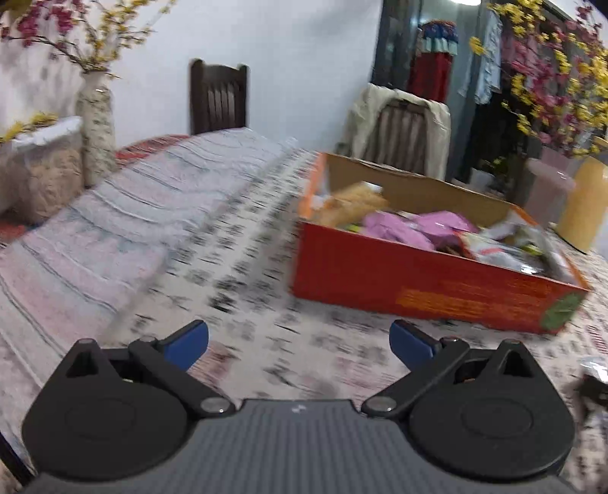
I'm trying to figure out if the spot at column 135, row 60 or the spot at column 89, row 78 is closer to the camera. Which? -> The spot at column 89, row 78
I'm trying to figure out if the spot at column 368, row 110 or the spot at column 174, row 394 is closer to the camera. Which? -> The spot at column 174, row 394
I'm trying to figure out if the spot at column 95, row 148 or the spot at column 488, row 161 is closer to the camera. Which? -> The spot at column 95, row 148
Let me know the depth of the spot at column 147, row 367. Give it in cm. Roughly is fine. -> About 7 cm
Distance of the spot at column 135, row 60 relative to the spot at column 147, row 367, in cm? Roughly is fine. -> About 72 cm
